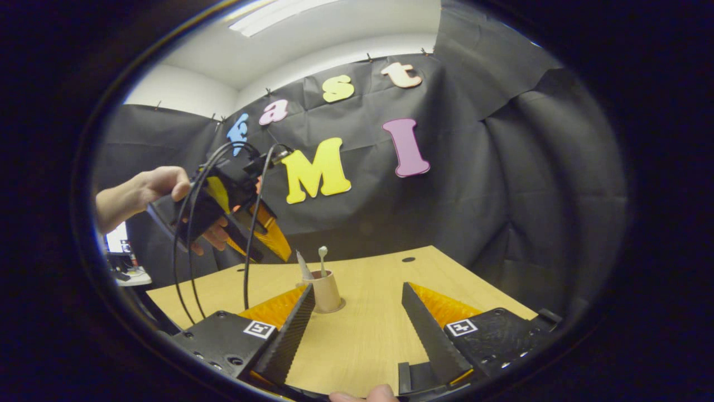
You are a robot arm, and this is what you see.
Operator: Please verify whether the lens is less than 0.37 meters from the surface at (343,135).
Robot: No
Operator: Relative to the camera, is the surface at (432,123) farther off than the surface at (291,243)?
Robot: No
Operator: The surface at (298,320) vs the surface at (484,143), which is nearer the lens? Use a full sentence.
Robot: Looking at the surface at (298,320) and the surface at (484,143), the camera sits closer to the surface at (298,320).
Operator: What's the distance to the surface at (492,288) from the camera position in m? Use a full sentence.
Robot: The range from the camera to the surface at (492,288) is 0.254 meters.
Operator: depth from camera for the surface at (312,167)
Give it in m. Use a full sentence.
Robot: Along the camera's viewing axis, the surface at (312,167) is 0.829 meters out.
